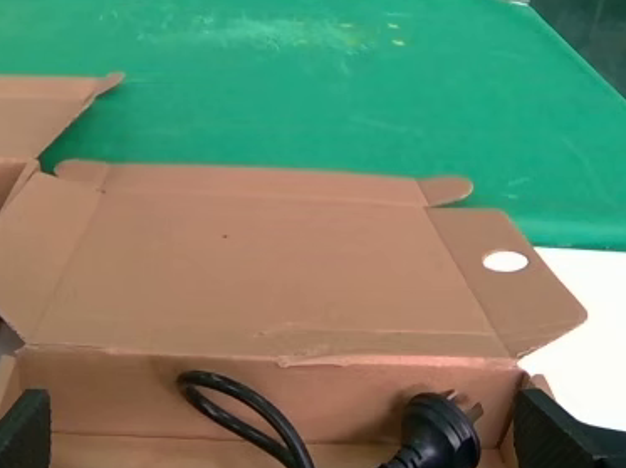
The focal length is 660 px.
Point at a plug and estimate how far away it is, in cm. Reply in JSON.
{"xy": [438, 435], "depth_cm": 28.1}
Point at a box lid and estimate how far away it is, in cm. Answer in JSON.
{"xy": [286, 265], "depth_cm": 37.8}
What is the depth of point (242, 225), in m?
0.42
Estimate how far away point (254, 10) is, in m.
0.86
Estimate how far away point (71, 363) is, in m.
0.31
